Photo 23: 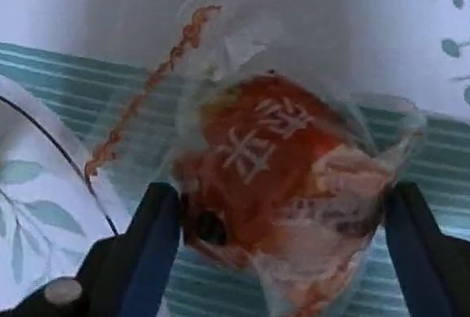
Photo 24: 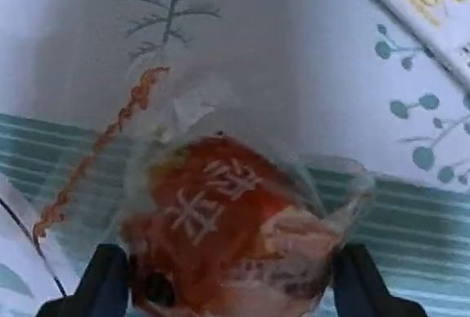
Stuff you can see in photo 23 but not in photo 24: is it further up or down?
down
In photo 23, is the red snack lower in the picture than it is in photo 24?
no
